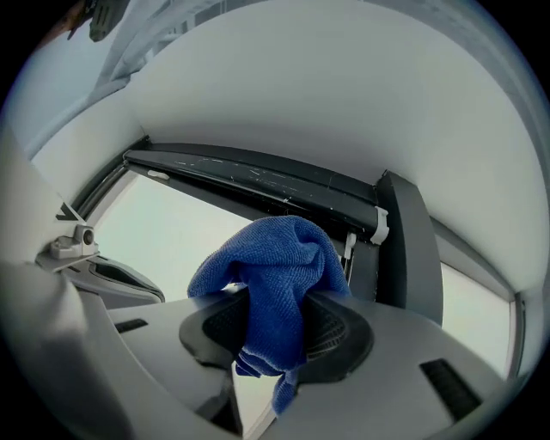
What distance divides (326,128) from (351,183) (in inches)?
4.47

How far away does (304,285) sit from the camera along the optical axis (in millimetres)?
77

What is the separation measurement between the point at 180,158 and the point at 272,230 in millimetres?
264

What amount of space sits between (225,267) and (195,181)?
202mm

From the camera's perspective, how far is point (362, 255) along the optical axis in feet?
0.449

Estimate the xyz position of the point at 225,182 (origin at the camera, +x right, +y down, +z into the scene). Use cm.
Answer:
(-7.7, -5.6, 18.5)

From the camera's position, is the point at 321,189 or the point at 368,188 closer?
the point at 321,189

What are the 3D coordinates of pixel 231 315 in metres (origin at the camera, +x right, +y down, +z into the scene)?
(-0.026, 0.055, 0.063)

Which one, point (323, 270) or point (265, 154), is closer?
point (323, 270)

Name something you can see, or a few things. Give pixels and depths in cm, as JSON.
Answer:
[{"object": "blue cloth", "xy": [278, 273], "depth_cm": 7.6}]

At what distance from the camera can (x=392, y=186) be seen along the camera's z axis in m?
0.165

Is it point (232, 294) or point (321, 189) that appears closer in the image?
point (232, 294)

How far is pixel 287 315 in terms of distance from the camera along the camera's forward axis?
69mm

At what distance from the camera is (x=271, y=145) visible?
262 millimetres

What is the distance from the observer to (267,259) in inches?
3.02

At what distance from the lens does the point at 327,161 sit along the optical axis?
23.8cm

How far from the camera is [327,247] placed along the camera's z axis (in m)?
0.089

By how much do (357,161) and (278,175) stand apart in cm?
16.3
